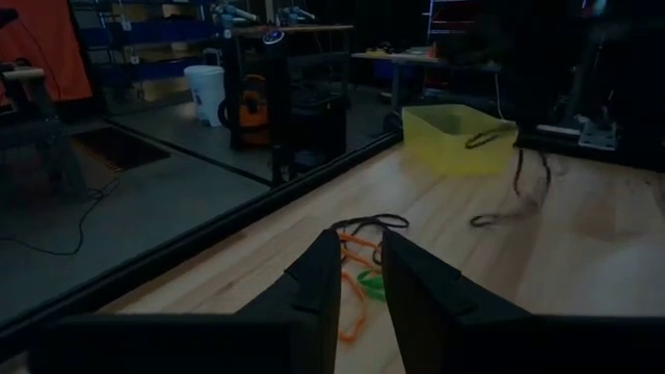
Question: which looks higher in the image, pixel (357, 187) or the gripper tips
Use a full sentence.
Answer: In the image, pixel (357, 187) appears higher than the gripper tips.

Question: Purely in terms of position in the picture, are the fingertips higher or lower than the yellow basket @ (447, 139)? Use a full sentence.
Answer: The fingertips are lower in the picture.

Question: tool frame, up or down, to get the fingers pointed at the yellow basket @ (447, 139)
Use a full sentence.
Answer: In the gripper frame, the vertical direction toward the yellow basket @ (447, 139) is down.

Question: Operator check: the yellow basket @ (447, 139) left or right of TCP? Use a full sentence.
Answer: Relative to my fingers, the yellow basket @ (447, 139) is on my right.

